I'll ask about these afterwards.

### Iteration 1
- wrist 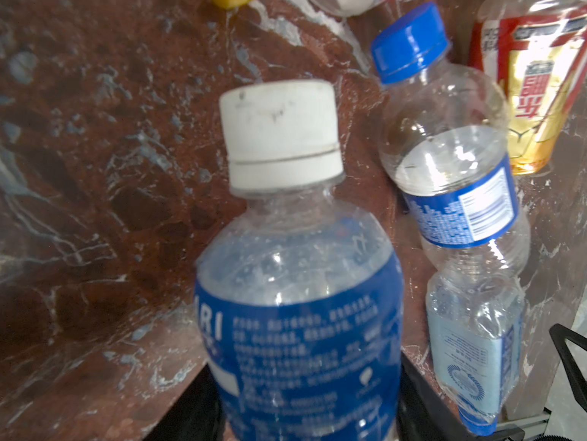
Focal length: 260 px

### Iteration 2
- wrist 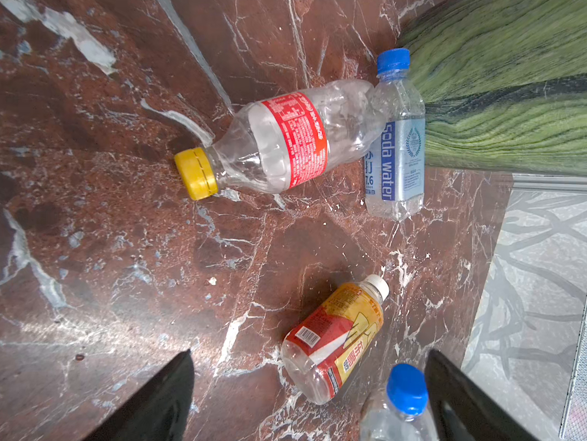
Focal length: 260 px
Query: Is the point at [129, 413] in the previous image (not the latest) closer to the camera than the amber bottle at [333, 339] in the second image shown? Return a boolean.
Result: True
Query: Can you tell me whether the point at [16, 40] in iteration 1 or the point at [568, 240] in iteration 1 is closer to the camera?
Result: point at [16, 40] in iteration 1
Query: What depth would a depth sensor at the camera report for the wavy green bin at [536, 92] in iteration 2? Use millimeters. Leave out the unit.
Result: 202
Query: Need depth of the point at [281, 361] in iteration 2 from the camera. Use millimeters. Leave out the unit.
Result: 249
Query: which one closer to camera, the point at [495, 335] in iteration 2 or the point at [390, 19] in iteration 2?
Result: point at [390, 19] in iteration 2
